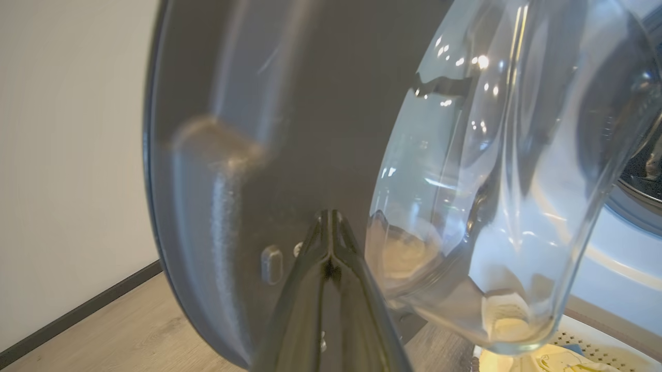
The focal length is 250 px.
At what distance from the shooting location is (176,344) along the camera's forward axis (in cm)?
59.5

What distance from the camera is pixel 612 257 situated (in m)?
0.377

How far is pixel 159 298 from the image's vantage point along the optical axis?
70.7 centimetres

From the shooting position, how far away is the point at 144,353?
0.587 metres

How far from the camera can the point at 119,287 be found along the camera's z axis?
71.0 centimetres

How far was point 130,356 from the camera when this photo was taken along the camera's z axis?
1.896 feet

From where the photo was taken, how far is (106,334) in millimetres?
616
